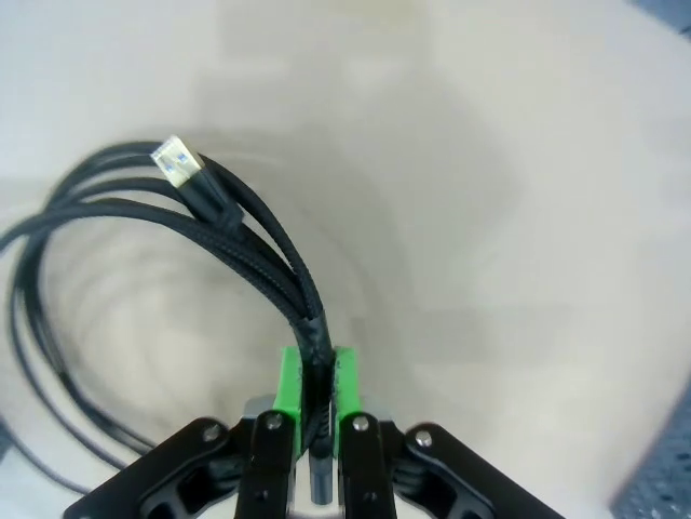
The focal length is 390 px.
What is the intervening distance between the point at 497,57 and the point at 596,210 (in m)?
0.08

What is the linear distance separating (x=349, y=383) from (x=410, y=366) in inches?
2.58

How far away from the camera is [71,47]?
122mm

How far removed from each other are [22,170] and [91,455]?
0.638 feet

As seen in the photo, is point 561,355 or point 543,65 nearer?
point 543,65

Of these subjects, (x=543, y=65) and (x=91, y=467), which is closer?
(x=543, y=65)

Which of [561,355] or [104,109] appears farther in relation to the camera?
[561,355]

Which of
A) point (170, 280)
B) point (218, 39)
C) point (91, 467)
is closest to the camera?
point (218, 39)

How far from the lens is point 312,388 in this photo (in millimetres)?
141

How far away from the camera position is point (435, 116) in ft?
0.45

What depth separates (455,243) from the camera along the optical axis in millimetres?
157

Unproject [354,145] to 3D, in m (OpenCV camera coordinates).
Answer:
(0.003, -0.046, 0.142)

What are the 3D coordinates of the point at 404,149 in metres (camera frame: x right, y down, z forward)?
(0.022, -0.045, 0.143)

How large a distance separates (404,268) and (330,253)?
31 millimetres

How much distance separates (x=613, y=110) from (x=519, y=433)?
177 mm

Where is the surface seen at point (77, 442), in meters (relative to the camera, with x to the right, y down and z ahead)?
(-0.187, 0.121, 0.209)

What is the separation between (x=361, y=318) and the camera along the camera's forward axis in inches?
6.67

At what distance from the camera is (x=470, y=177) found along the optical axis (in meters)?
0.15

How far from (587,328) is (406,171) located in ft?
0.41

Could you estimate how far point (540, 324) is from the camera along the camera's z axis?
0.17 metres

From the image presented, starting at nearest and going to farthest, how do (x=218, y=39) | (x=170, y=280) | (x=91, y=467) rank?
(x=218, y=39) < (x=170, y=280) < (x=91, y=467)

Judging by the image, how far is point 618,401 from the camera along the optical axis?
0.19 meters

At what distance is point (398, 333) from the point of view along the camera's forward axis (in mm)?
173
